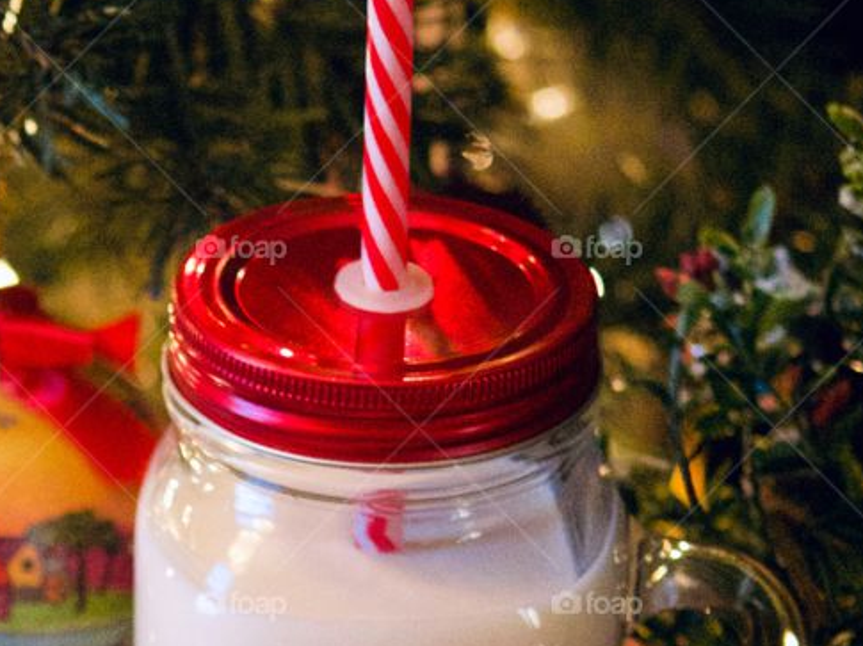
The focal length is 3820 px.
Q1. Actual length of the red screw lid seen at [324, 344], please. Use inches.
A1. 2.8

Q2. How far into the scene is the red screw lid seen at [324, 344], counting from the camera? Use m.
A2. 0.634

